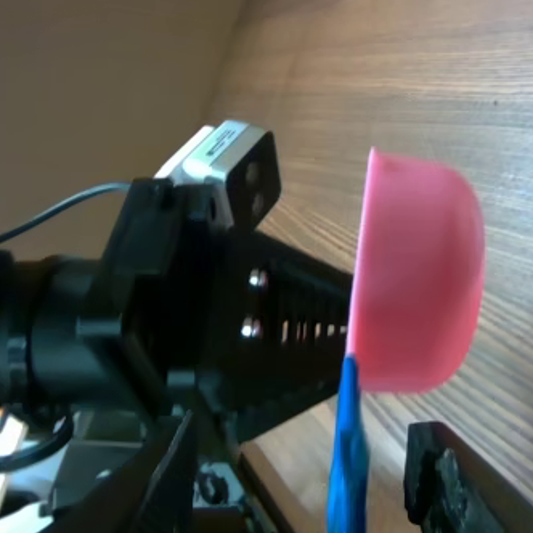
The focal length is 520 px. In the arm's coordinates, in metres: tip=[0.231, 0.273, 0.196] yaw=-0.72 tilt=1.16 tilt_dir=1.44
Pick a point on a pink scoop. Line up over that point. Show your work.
Pink scoop: pixel (419, 270)
Going straight down, the gripper lands at: (342, 448)
Gap right in the picture ≈ 0.002 m
Gap up in the picture ≈ 0.043 m
Picture right, in the arm's axes = (cos(yaw), sin(yaw)) = (cos(-0.72), sin(-0.72)) = (0.752, -0.659)
Picture up, in the arm's axes = (-sin(yaw), cos(yaw)) = (0.659, 0.752)
Move = gap right × picture right + gap up × picture up = 0.002 × (0.752, -0.659) + 0.043 × (0.659, 0.752) = (0.030, 0.031) m
Goal = tip + move = (0.231, 0.273) + (0.030, 0.031) = (0.261, 0.304) m
Length of the move = √(0.030² + 0.031²) = 0.043 m
Lined up already (within 0.02 m)? 0.043 ≥ 0.02, so no
